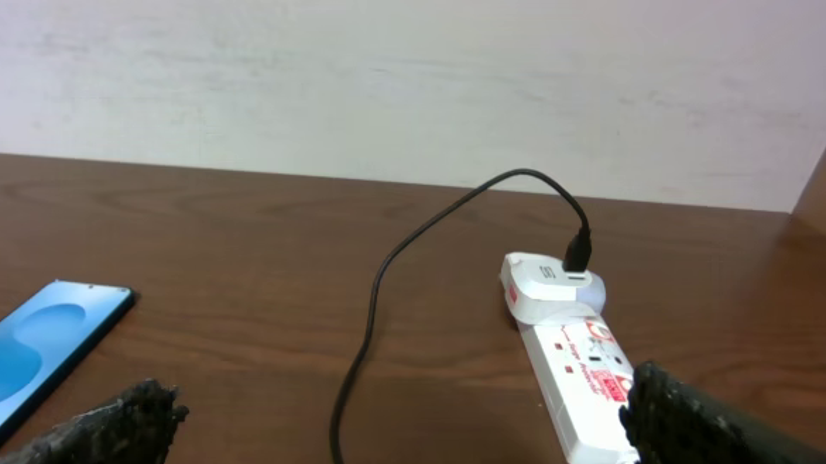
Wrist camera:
| the phone range from camera | 11.1 inches |
| the phone horizontal side vs hand | left |
